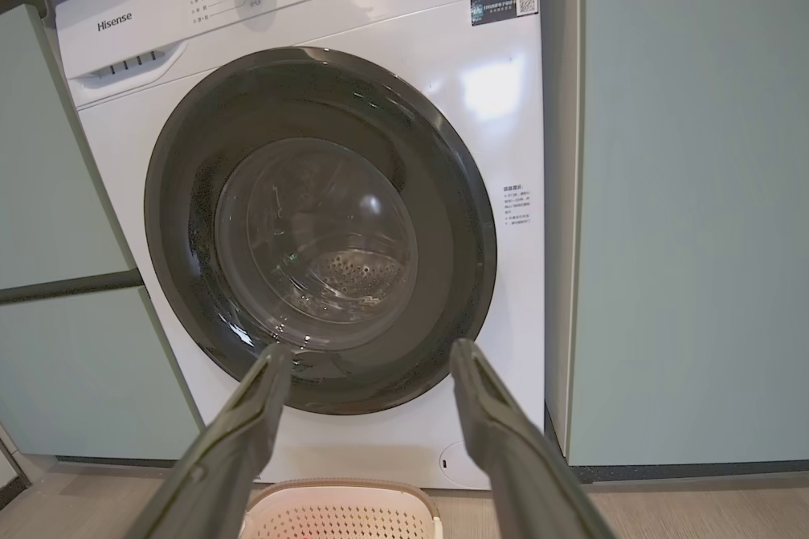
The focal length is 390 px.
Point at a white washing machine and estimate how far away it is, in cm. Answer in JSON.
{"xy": [496, 97], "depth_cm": 42.3}
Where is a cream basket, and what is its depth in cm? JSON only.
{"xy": [353, 514], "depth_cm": 60.1}
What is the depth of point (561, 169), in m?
0.452
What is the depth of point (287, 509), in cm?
61.0
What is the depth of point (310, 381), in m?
0.604
